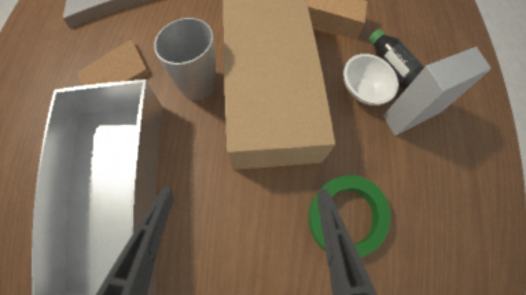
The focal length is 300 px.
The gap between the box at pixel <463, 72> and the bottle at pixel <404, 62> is 17 millimetres.
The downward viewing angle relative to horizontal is 71°.
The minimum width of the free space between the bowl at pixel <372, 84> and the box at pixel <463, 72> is 9 millimetres.
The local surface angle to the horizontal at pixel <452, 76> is 1°.
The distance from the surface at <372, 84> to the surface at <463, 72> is 170 millimetres.
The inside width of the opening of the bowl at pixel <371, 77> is 81 millimetres.
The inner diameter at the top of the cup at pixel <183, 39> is 73 millimetres.
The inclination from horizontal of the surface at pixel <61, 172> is 90°.
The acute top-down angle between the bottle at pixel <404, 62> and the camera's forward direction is 37°.
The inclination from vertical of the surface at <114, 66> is 90°.
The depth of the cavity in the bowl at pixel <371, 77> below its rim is 33 millimetres.
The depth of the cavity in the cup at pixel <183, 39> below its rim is 109 millimetres.
